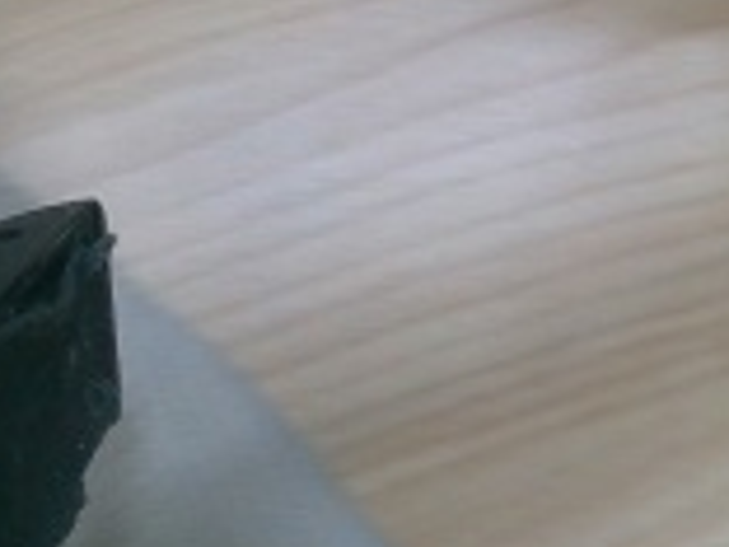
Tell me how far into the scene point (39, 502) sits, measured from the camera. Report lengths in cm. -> 8.1 centimetres
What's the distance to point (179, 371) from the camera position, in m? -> 0.171 metres
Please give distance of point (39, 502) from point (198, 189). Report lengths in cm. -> 10.6 centimetres
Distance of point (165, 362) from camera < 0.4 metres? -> Yes
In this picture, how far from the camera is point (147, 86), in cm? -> 18.6 centimetres
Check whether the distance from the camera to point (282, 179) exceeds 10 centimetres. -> Yes
